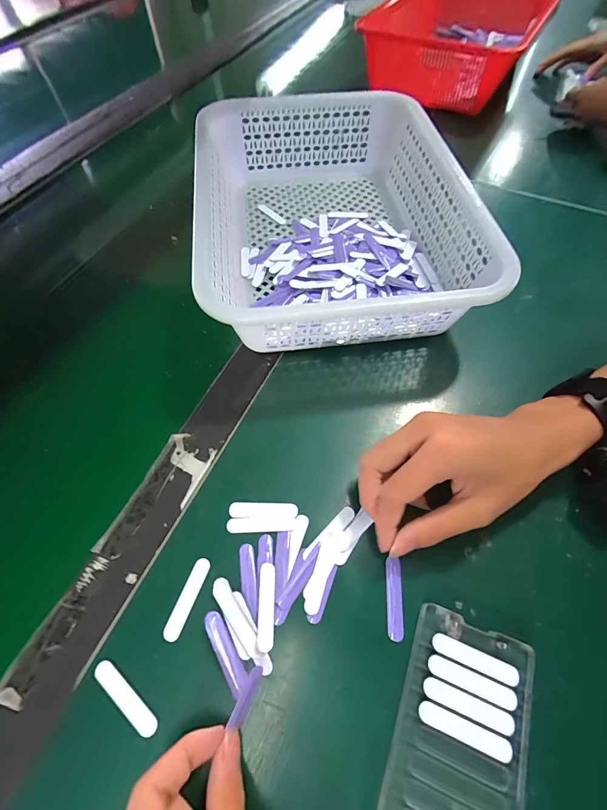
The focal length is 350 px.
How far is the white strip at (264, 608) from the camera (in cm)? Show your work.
Edge pixels: (267, 562), (264, 655)
Actual size ≈ 6.2 cm
Size in pixels = √((267 - 264)² + (655 - 562)²) = 93 px
Depth = focal length × actual size / size in pixels = 350 × 6.2 / 93 = 23.3 cm
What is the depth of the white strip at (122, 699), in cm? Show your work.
Edge pixels: (97, 664), (153, 734)
Actual size ≈ 5.4 cm
Size in pixels = √((153 - 97)² + (734 - 664)²) = 90 px
Depth = focal length × actual size / size in pixels = 350 × 5.4 / 90 = 21.0 cm
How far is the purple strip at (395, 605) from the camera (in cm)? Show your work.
Edge pixels: (393, 557), (396, 643)
Actual size ≈ 5.9 cm
Size in pixels = √((396 - 393)² + (643 - 557)²) = 86 px
Depth = focal length × actual size / size in pixels = 350 × 5.9 / 86 = 24.0 cm
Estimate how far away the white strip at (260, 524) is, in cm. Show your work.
Edge pixels: (226, 526), (295, 523)
Actual size ≈ 5.1 cm
Size in pixels = √((295 - 226)² + (526 - 523)²) = 69 px
Depth = focal length × actual size / size in pixels = 350 × 5.1 / 69 = 25.9 cm
